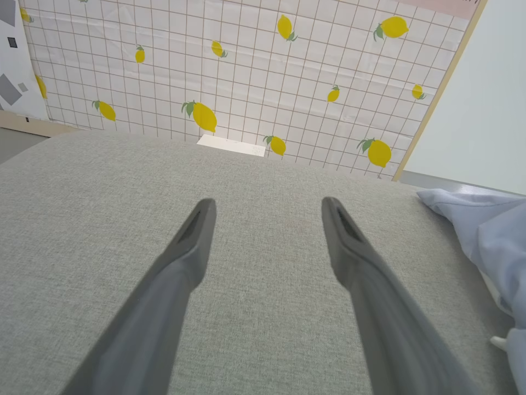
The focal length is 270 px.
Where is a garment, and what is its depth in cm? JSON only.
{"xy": [522, 246], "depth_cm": 21.2}
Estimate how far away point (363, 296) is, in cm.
6.9
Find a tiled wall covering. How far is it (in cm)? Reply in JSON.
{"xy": [262, 78], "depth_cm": 79.9}
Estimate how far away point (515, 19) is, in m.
0.77
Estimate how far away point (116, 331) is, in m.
0.06
